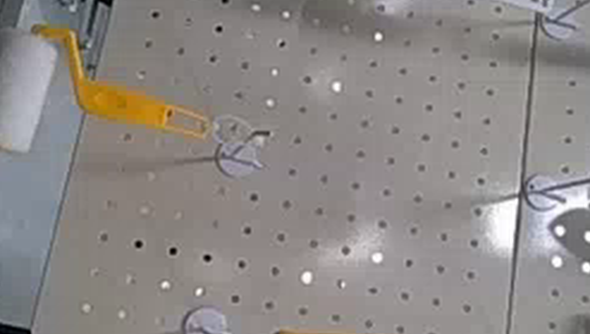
- Which sits in front relative to the camera, pixel (146,306) or pixel (550,91)?
- pixel (146,306)
- Camera-to-pixel (464,306) range?
- roughly 46.9 cm
- Could you tell me how far apart pixel (550,91) and pixel (464,306) really are?
- roughly 22.5 cm
- Between pixel (5,132) and pixel (177,289), what's the distance?
- roughly 18.1 cm
- Work out whether pixel (177,289) or pixel (455,258) is the more distant one.
- pixel (455,258)
- What distance separates pixel (5,132) from the camera?
- roughly 31.6 cm
- i need the depth for pixel (168,91)
- roughly 44.4 cm
